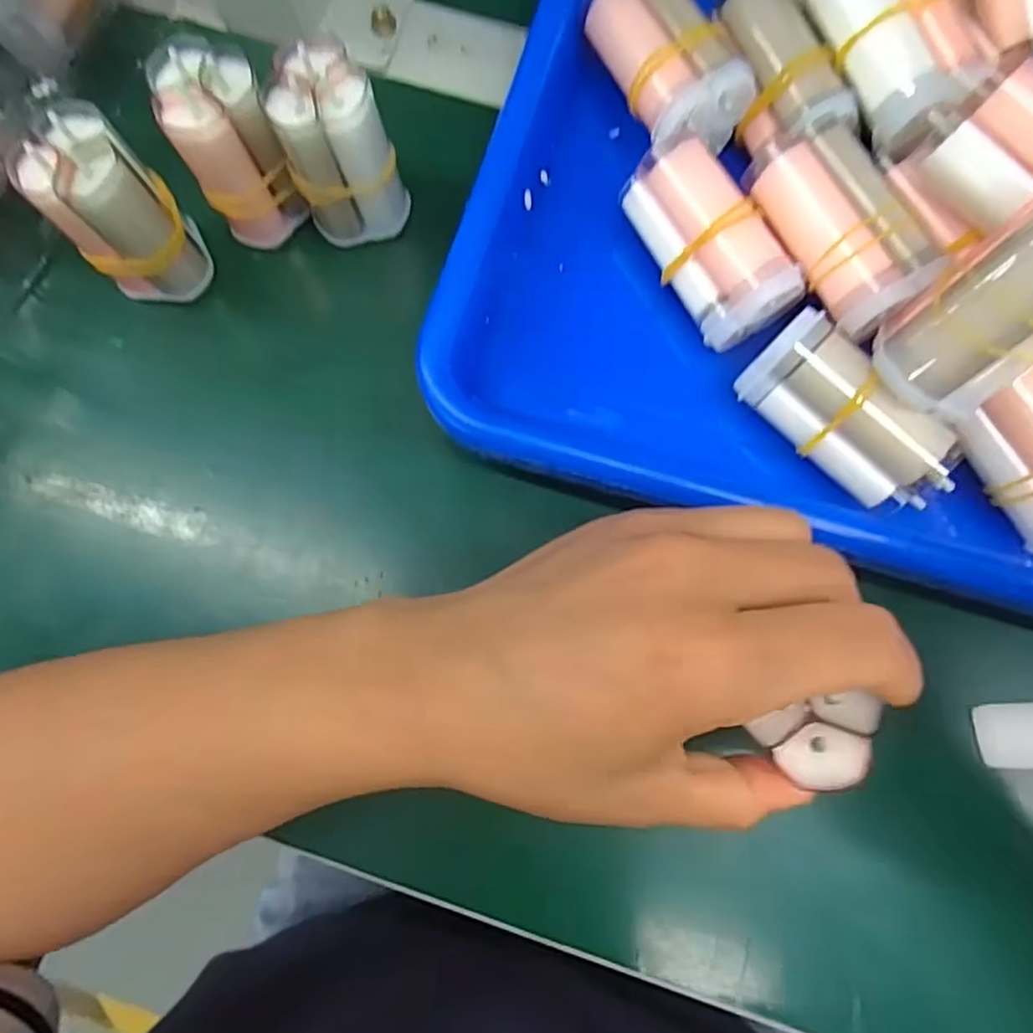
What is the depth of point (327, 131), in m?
0.221
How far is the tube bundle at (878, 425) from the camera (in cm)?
20.9
